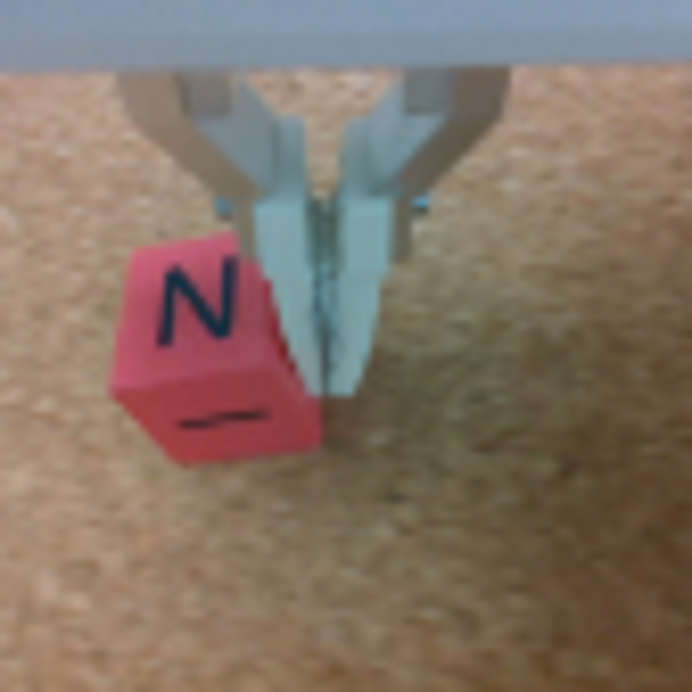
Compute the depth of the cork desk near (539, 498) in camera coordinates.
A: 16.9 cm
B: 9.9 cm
A
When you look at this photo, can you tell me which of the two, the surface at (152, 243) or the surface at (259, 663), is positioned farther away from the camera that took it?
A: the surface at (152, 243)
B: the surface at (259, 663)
A
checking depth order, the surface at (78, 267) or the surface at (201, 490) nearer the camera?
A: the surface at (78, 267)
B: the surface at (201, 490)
B
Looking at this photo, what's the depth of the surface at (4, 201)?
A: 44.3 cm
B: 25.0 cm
B
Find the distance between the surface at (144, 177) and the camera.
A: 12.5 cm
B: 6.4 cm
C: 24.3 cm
C
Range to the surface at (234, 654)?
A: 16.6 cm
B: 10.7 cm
A
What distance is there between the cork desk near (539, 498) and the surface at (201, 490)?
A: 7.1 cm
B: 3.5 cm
A
